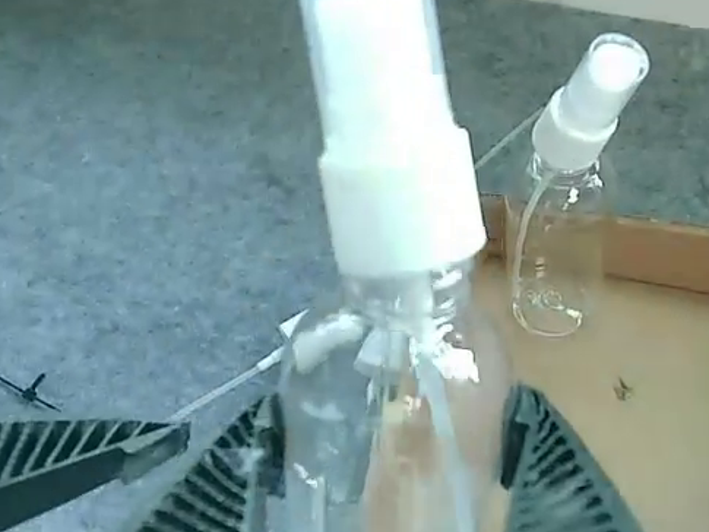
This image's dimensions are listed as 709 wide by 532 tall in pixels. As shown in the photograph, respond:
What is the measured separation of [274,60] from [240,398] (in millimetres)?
238

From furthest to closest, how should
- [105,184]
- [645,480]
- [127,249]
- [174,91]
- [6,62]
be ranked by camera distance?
[6,62] > [174,91] > [105,184] > [127,249] > [645,480]

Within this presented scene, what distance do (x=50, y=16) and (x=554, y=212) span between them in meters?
0.450

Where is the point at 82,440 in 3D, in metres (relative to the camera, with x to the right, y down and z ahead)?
(-0.059, 0.038, 0.147)

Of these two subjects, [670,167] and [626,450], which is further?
[670,167]

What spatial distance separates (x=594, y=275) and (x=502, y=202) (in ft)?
0.170

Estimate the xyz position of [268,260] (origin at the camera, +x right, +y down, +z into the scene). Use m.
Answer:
(-0.045, -0.003, 0.351)

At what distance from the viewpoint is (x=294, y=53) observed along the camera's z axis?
1.454 feet

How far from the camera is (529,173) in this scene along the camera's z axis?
0.762ft

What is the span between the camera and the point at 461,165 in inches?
4.11

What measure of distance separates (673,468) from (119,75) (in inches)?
16.27

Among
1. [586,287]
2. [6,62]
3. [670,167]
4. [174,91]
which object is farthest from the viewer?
[6,62]

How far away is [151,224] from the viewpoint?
382mm

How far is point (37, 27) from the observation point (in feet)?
1.699

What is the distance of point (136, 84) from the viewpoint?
457mm

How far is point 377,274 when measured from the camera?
0.341 feet

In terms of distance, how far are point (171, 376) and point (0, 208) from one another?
6.93 inches

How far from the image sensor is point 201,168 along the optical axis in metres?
0.400

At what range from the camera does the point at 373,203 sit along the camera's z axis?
101 millimetres

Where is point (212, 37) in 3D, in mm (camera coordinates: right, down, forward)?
(-97, -158, 470)

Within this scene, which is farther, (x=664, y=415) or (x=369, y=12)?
(x=664, y=415)

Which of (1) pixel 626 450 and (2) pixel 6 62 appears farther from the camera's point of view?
(2) pixel 6 62

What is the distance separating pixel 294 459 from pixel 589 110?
5.42 inches
